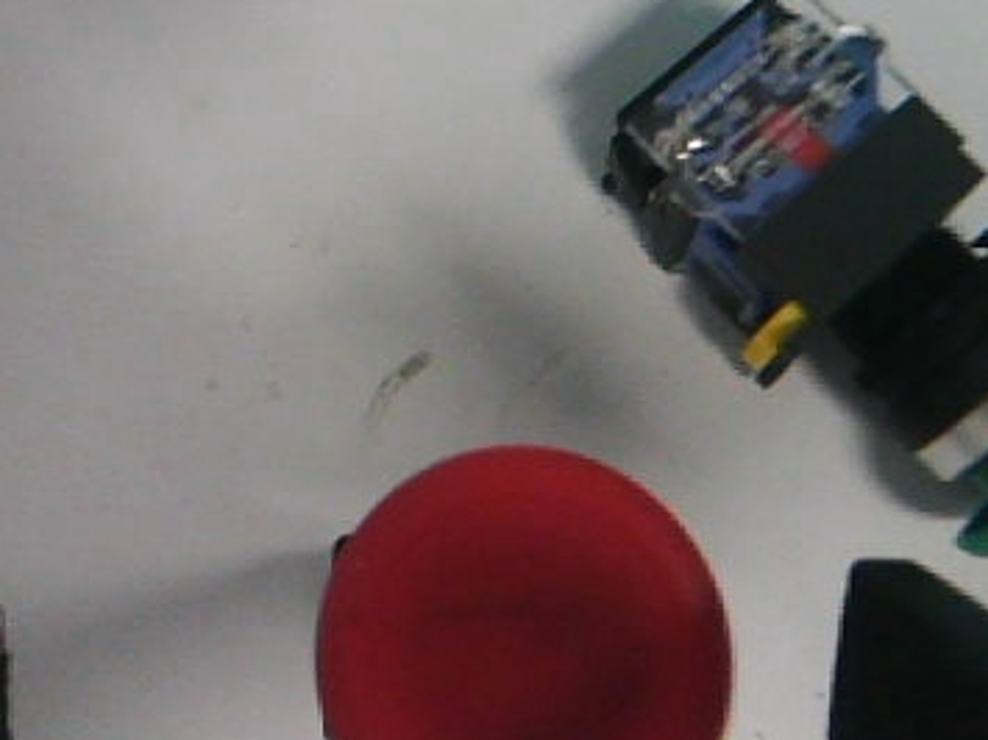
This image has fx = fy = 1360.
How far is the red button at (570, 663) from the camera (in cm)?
12.9
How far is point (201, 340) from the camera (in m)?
0.207
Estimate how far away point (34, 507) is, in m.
0.202
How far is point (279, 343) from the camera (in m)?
0.207
